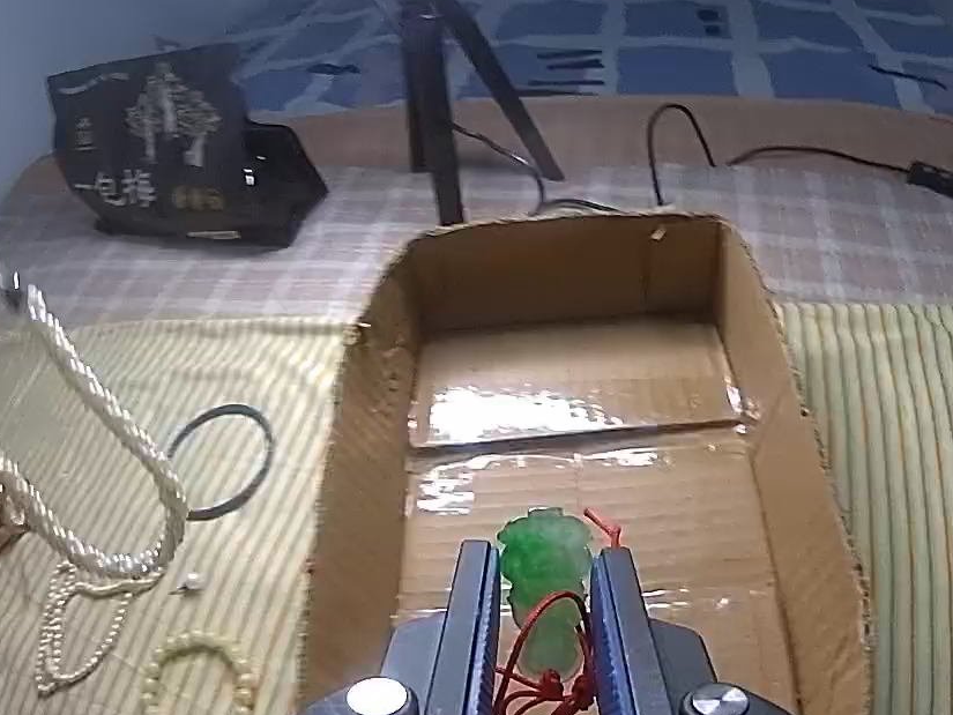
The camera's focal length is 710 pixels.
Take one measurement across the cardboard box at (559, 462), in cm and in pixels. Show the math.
True size ≈ 18.7 cm
Edge pixels: (329, 447), (827, 481)
Apparent size = sqrt((827 - 329)^2 + (481 - 447)^2) = 499 px
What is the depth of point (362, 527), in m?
0.267
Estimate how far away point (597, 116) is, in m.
0.533
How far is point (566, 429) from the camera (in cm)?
32.5
